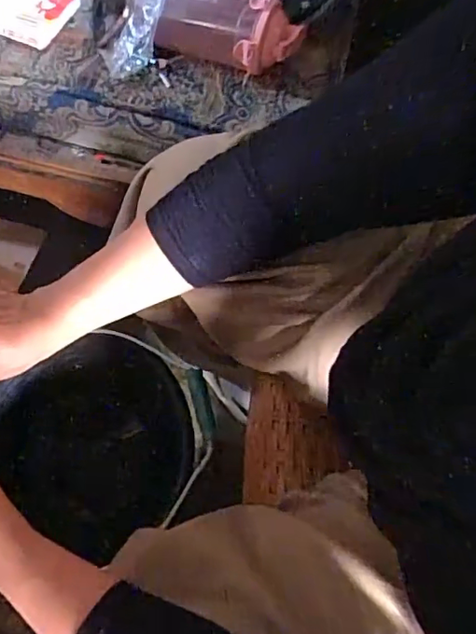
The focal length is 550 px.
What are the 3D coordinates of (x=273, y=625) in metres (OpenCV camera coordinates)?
(0.016, 0.204, 0.419)

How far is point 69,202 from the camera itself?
0.70 metres

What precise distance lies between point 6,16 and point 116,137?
0.656 ft

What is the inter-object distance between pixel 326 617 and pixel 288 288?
0.768ft

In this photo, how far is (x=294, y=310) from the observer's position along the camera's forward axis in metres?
0.48

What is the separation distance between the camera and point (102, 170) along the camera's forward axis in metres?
0.64

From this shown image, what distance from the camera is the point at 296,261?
455mm

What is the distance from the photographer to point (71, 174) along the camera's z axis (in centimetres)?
64.8

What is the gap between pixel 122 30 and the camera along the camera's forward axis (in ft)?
1.99

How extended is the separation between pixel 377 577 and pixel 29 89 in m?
0.59

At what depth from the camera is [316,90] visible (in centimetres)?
65.9

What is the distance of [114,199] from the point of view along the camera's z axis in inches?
27.52

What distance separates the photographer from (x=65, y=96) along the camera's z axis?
1.961ft

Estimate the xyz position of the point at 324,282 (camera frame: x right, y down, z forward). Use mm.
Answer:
(63, -36, 465)

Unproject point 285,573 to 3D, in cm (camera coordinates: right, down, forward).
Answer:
(2.6, 18.1, 44.4)
